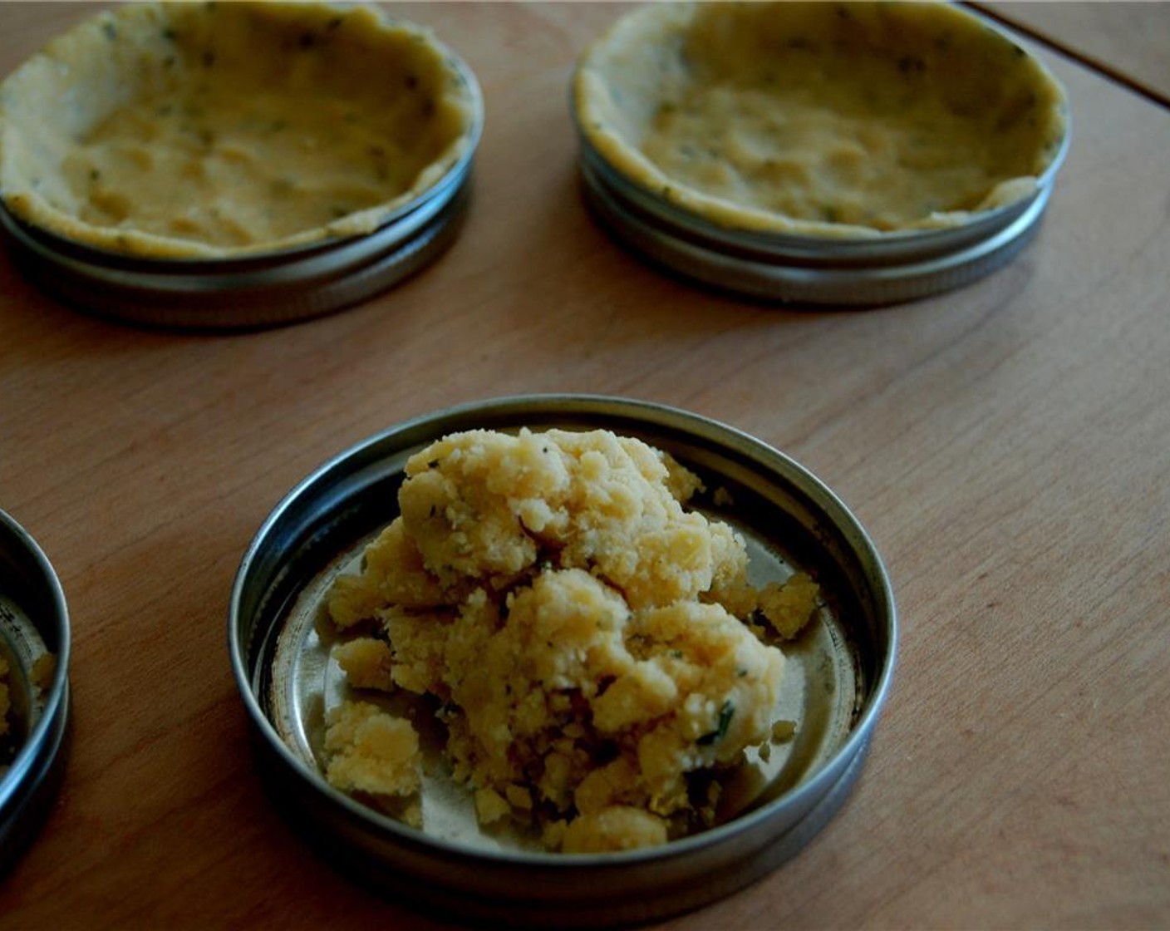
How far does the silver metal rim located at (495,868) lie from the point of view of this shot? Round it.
24 centimeters
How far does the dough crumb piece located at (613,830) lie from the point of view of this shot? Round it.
24 centimeters
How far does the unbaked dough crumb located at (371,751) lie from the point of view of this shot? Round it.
26 centimeters
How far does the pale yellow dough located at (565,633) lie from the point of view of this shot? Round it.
25 centimeters
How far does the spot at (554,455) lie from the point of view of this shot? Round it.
26 centimeters
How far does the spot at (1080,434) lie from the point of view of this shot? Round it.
33 centimeters
